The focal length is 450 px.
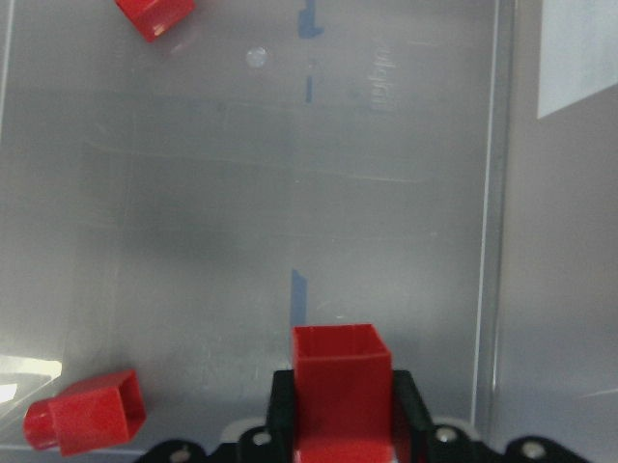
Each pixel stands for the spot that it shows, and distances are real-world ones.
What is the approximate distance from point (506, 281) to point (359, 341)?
15.9 cm

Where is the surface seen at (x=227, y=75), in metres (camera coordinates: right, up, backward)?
(-0.053, 0.097, -0.277)

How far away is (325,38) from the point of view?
0.284 meters

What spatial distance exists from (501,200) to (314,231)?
0.124 m

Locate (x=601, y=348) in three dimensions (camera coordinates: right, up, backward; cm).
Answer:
(13.9, -5.7, -21.4)

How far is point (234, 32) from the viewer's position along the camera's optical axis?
0.914ft

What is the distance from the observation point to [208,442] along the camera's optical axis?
0.882 feet

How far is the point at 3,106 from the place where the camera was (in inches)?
10.37

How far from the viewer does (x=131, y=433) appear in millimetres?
236

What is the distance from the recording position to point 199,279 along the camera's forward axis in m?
0.272

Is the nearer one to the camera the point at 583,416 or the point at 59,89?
the point at 583,416

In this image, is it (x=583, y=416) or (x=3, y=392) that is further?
(x=3, y=392)

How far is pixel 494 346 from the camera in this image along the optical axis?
0.285 meters

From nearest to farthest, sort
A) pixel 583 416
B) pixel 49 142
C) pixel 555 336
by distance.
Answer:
pixel 583 416
pixel 555 336
pixel 49 142

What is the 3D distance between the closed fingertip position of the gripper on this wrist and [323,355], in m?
0.016

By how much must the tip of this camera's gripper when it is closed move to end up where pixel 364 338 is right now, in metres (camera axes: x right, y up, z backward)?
(0.007, 0.018, -0.007)

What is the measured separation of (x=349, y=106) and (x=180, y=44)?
0.365 feet

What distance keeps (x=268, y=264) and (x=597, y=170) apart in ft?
0.614

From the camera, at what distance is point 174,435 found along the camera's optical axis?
0.877 feet

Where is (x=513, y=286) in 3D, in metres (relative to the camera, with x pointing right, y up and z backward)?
(0.125, -0.035, -0.279)

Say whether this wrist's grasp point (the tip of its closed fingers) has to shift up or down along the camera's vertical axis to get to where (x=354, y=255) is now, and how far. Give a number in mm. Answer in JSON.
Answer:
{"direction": "up", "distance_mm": 43}

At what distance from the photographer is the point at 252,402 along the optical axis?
0.893 feet

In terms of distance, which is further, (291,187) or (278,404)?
(291,187)

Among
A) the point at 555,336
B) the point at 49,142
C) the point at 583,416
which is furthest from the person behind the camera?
the point at 49,142

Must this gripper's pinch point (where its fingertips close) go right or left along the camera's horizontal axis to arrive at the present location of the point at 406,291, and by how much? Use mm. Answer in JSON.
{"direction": "right", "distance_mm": 47}

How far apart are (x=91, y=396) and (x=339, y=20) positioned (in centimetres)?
26.4

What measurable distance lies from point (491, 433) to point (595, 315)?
0.110 meters
